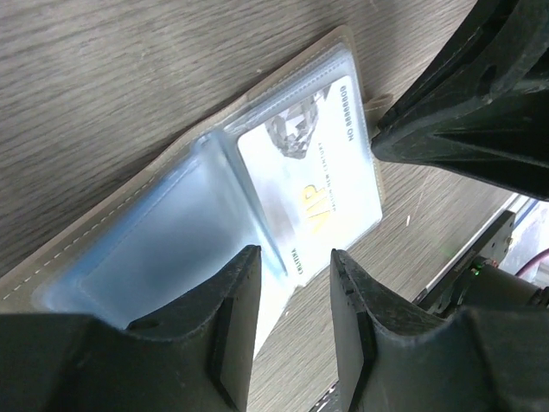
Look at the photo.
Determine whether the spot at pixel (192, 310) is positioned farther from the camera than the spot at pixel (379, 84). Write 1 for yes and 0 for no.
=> 0
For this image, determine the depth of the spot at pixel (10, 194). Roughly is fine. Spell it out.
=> Ten centimetres.
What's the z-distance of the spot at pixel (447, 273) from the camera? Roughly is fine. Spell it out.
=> Thirty-four centimetres.
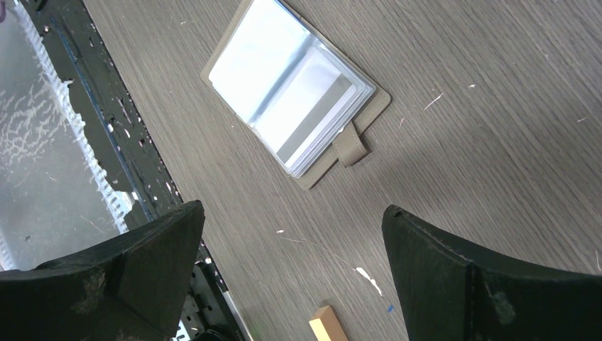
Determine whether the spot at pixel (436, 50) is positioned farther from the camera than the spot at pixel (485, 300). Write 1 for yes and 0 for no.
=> 1
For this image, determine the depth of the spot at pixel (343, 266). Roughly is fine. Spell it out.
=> Twenty-six centimetres.
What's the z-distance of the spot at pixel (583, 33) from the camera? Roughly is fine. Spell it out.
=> Eighteen centimetres.
